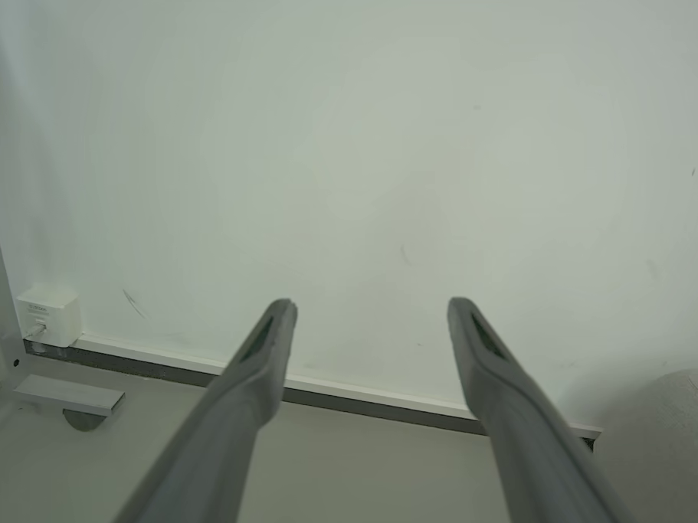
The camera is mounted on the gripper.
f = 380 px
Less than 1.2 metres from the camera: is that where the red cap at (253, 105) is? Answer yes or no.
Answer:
I don't see a red cap.
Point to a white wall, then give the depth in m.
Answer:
(362, 142), 0.53 metres
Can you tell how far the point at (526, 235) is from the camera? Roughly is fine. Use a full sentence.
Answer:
The point at (526, 235) is at a depth of 0.58 metres.
